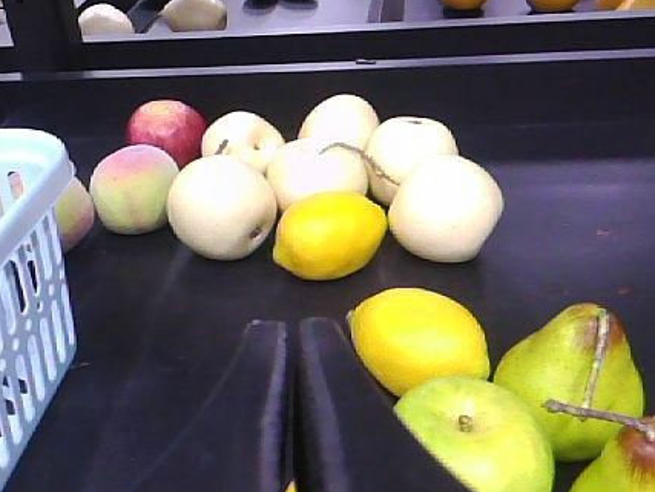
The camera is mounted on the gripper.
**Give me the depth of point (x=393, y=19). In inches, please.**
I'd say 42.0in.

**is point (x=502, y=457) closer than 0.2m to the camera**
No

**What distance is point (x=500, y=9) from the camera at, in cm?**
Around 112.5cm.

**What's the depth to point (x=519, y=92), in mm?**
It's roughly 781mm from the lens.

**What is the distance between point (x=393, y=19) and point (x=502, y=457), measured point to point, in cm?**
Looks like 82.6cm.

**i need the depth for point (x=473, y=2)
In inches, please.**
Somewhere near 43.8in.

